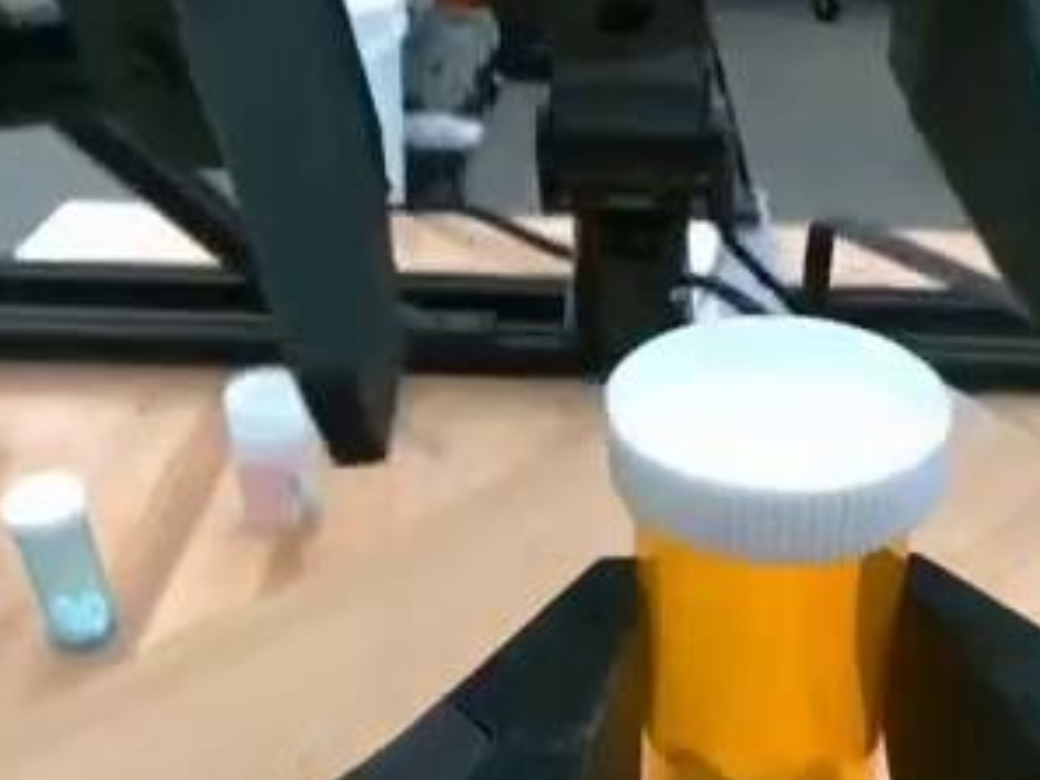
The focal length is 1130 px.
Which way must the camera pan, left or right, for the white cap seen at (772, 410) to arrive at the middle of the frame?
right
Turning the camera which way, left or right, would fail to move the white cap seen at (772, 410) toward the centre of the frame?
left
